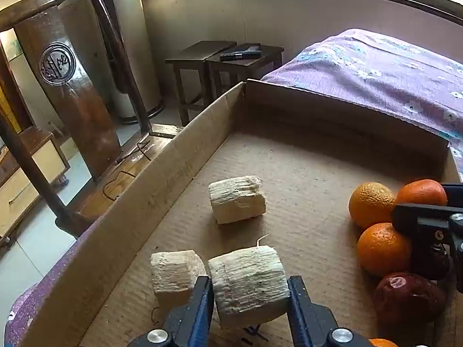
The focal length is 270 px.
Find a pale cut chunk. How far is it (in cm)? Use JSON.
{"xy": [251, 292], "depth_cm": 10.6}
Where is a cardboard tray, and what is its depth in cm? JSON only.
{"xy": [310, 146], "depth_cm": 22.9}
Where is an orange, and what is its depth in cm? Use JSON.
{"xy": [372, 203], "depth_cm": 15.7}
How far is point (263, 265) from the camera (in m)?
0.111
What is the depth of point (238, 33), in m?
1.333
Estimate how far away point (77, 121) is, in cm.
51.7
